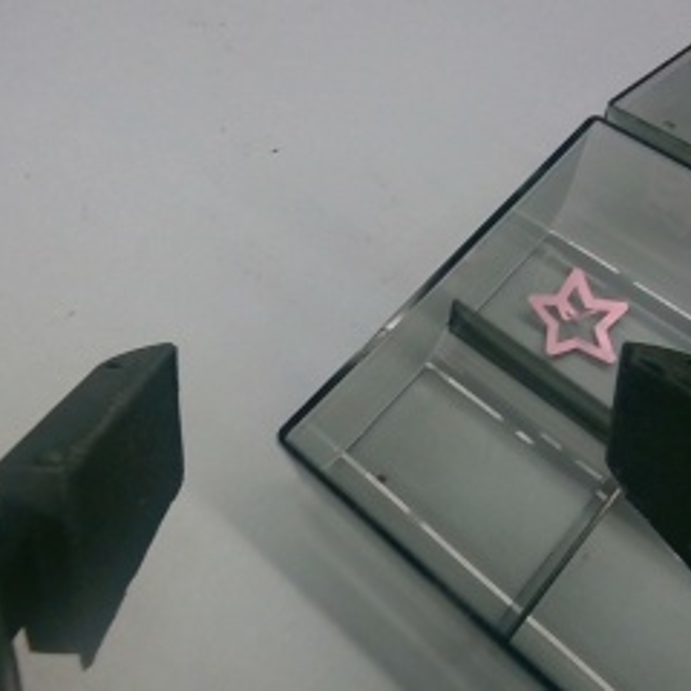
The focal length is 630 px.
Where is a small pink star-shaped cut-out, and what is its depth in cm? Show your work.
Location: (551, 306)
Edge pixels: (532, 308), (621, 318)
Size in pixels = √((621 - 532)² + (318 - 308)²) = 90 px
True size ≈ 2.7 cm
Distance from the camera = focal length × true size / size in pixels = 630 × 2.7 / 90 = 18.9 cm
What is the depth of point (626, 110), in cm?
18.1
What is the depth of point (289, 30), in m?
0.268
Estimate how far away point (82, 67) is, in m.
0.265
